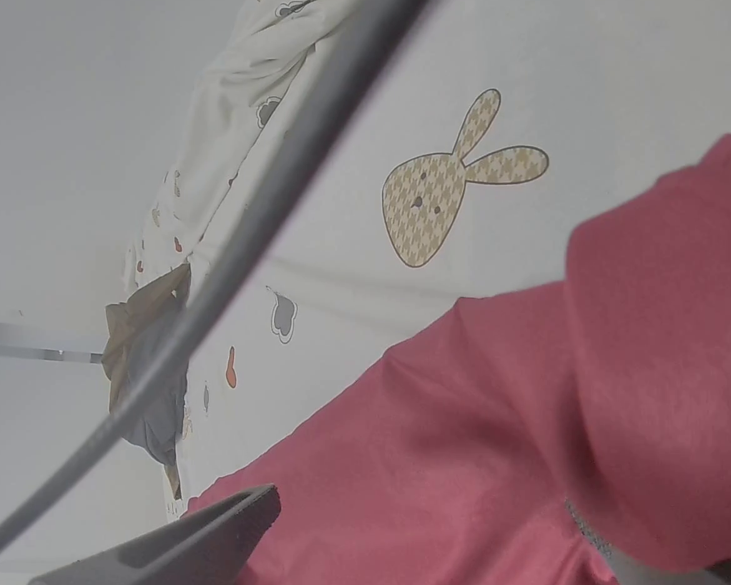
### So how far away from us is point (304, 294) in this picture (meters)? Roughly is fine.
0.22m or so.

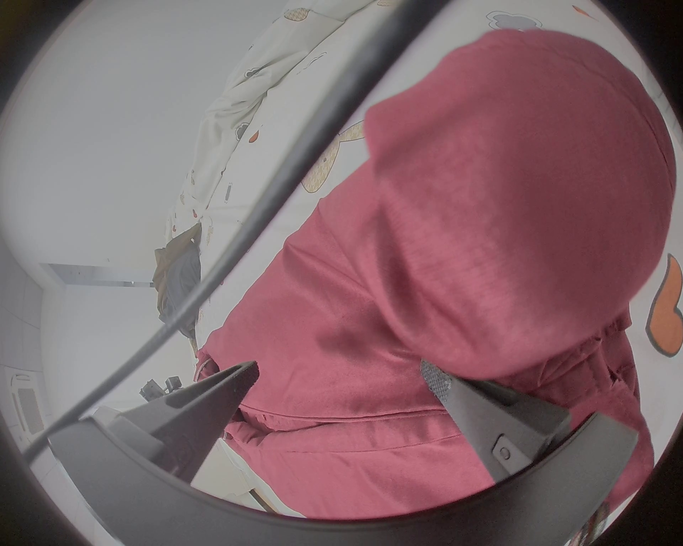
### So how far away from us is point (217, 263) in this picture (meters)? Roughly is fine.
0.32m or so.

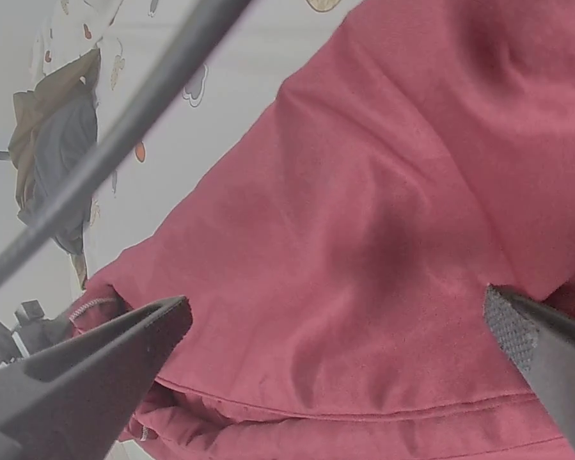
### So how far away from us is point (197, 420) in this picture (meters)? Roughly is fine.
0.23m or so.

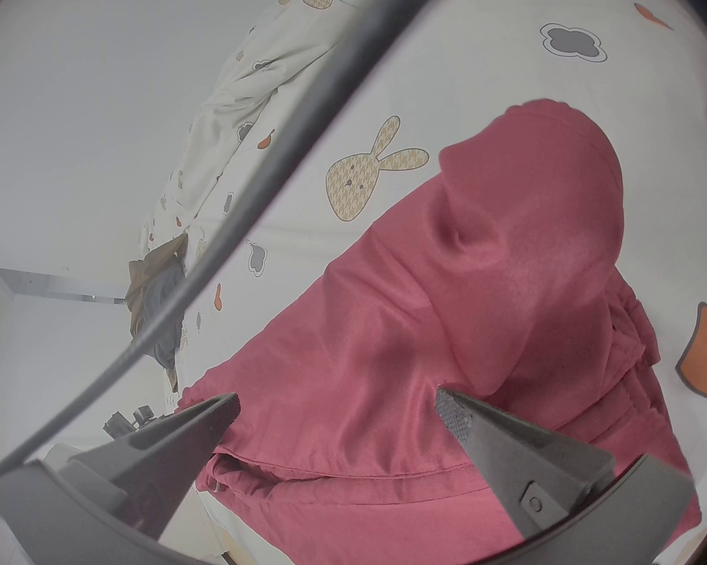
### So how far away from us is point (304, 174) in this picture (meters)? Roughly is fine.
0.20m or so.

